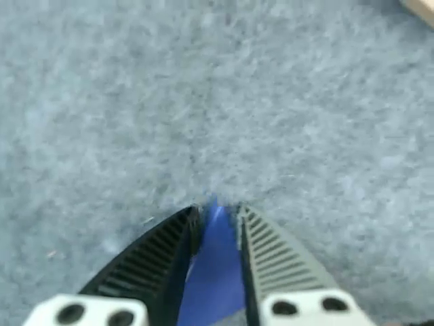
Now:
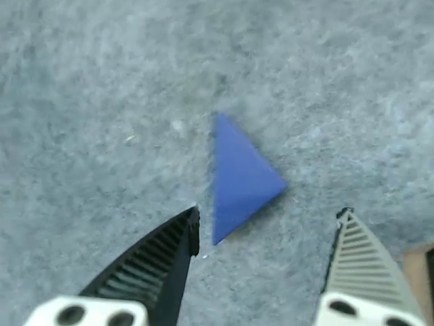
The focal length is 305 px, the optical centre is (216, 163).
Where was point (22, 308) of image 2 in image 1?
out of view
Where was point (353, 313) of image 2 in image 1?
on the gripper
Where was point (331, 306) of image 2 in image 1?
on the gripper
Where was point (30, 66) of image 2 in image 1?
out of view
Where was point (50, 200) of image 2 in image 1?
out of view
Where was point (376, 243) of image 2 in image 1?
on the gripper
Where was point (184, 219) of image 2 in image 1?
on the gripper
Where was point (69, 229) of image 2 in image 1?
out of view
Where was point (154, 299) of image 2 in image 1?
on the gripper
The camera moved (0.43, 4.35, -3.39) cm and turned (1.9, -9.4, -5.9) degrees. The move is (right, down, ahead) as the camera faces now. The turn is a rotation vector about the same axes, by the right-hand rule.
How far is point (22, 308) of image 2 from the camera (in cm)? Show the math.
Match in image 1: out of view, so can't triangulate
Estimated depth ~ 22.8 cm
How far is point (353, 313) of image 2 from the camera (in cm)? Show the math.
Match in image 1: it moves with the camera, so can't triangulate
Estimated depth ~ 7.3 cm
